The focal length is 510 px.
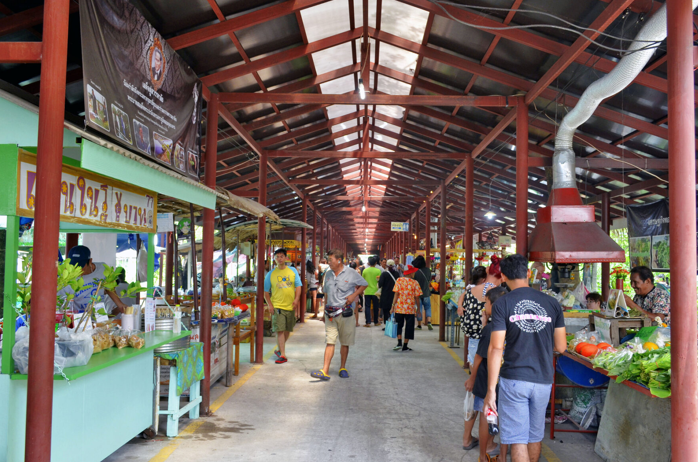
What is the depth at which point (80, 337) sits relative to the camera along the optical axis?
368cm

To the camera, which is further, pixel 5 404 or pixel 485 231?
pixel 485 231

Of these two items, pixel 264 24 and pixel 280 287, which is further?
pixel 280 287

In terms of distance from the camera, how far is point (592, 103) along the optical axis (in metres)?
5.72

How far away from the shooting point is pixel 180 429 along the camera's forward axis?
5.20m

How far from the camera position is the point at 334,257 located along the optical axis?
24.1ft

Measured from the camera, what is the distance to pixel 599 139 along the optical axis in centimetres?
872

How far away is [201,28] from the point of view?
5.51 m

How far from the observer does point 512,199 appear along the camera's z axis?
16579 mm

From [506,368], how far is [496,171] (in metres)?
9.03

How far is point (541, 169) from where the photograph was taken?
11.7m

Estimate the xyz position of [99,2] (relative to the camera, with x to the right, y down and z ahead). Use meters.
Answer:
(-1.88, -1.72, 3.83)

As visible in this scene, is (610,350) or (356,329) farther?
(356,329)

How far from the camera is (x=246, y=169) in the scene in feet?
44.6

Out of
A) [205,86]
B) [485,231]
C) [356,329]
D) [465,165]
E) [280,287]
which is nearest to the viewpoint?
[205,86]

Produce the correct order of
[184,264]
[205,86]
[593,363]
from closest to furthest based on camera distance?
[593,363], [205,86], [184,264]

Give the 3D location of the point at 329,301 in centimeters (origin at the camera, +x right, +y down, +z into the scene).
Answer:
(-28, 103, 743)

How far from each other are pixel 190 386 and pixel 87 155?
3.28 m

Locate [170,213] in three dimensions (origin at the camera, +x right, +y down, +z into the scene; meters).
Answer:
(-2.19, -0.22, 6.21)

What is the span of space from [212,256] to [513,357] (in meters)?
3.92

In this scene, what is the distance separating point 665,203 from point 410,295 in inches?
214

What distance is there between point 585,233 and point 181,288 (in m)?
13.2

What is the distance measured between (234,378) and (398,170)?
30.6 ft
